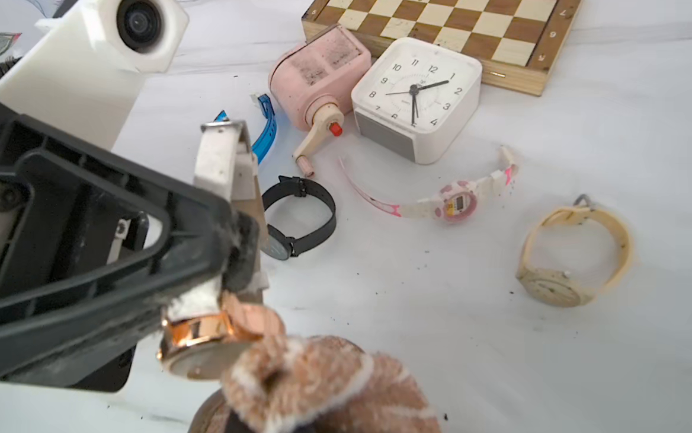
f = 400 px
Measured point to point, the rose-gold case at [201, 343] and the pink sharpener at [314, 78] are 30.7cm apart.
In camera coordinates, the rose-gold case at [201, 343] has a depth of 7.8cm.
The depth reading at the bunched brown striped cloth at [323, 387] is 8.3cm.
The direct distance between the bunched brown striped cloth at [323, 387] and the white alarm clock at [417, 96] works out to 30.1cm.
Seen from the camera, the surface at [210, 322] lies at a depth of 7.9cm.
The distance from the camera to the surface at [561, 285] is 28.9cm.
